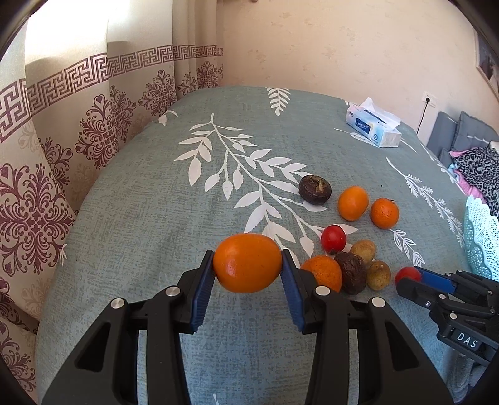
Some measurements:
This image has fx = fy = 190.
Tell me the distance from the viewpoint to the orange at (246,260). Answer in a sentence.

The orange at (246,260) appears at a camera distance of 10.0cm.

So how far is the orange at (246,260) from the dark wrinkled fruit at (314,189)? Answer in a sentence.

The straight-line distance between the orange at (246,260) and the dark wrinkled fruit at (314,189) is 14.0cm.

Would you say the orange at (246,260) is wider than 2.7cm?

Yes

From the camera's point of view, which is nearer: the red fruit at (333,239) or the dark wrinkled fruit at (314,189)? Answer in a sentence.

From the camera's viewpoint, the closer of the red fruit at (333,239) and the dark wrinkled fruit at (314,189) is the red fruit.

